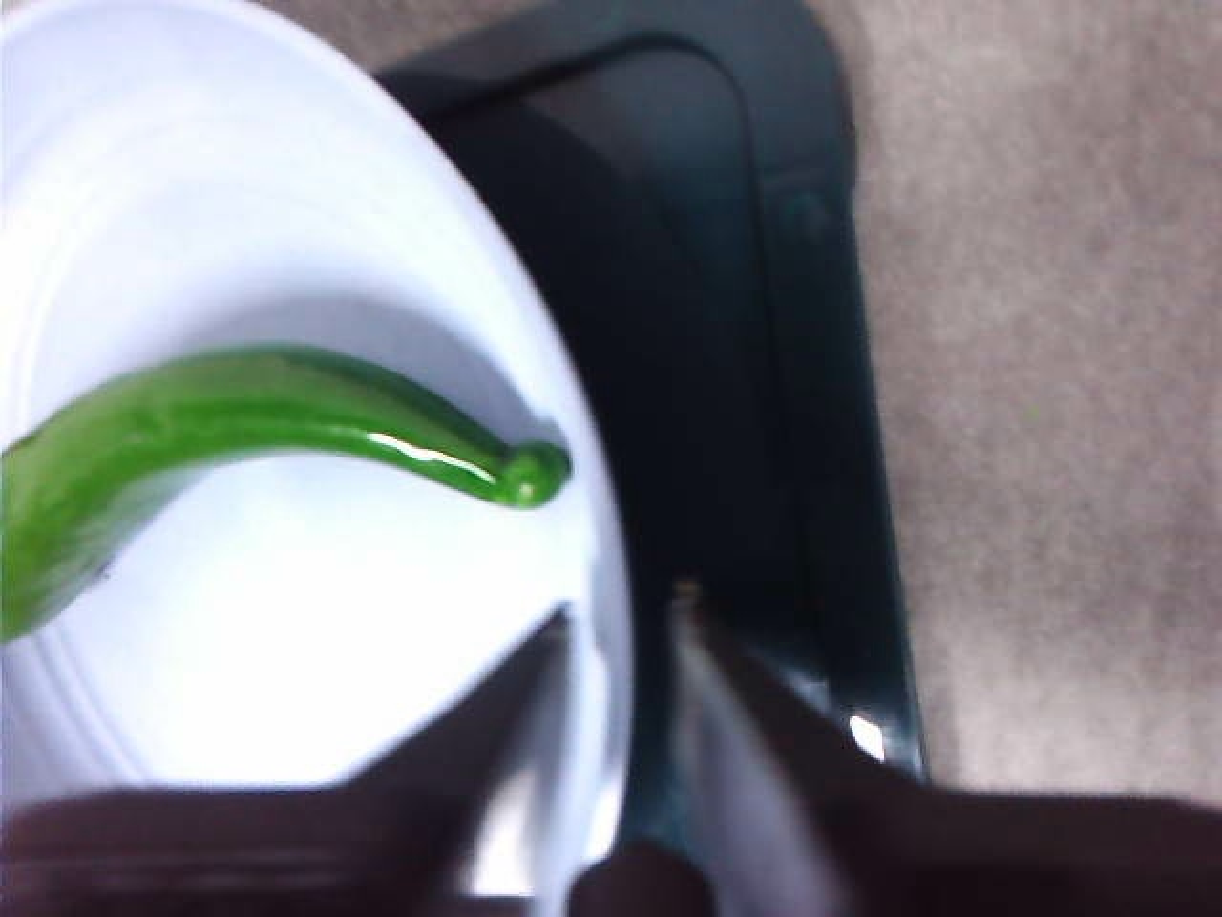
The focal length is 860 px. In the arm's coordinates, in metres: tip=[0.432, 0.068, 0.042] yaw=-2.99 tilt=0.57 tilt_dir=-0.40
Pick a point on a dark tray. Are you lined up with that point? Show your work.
Dark tray: at (655, 148)
Where the gripper would land: (639, 658)
Gap right in the image ≈ -0.006 m
Gap up in the image ≈ 0.077 m
Image right, in the arm's axes = (cos(yaw), sin(yaw)) = (cos(-2.99), sin(-2.99)) = (-0.989, -0.151)
Image up, in the arm's axes = (-sin(yaw), cos(yaw)) = (0.151, -0.989)
Move = gap right × image right + gap up × image up = -0.006 × (-0.989, -0.151) + 0.077 × (0.151, -0.989) = (0.018, -0.075) m
Goal = tip + move = (0.432, 0.068) + (0.018, -0.075) = (0.450, -0.007) m
Distance to move = √(0.018² + (-0.075)²) = 0.077 m
Lined up (within 0.02 m)? 0.077 ≥ 0.02, so no
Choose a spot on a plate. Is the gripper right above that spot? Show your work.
Plate: at (218, 186)
Where the gripper would land: (639, 658)
Gap right in the image ≈ -0.091 m
Gap up in the image ≈ 0.076 m
Image right, in the arm's axes = (cos(yaw), sin(yaw)) = (cos(-2.99), sin(-2.99)) = (-0.989, -0.151)
Image up, in the arm's axes = (-sin(yaw), cos(yaw)) = (0.151, -0.989)
Move = gap right × image right + gap up × image up = -0.091 × (-0.989, -0.151) + 0.076 × (0.151, -0.989) = (0.101, -0.061) m
Goal = tip + move = (0.432, 0.068) + (0.101, -0.061) = (0.533, 0.007) m
Distance to move = √(0.101² + (-0.061)²) = 0.118 m
Lined up (within 0.02 m)? 0.118 ≥ 0.02, so no
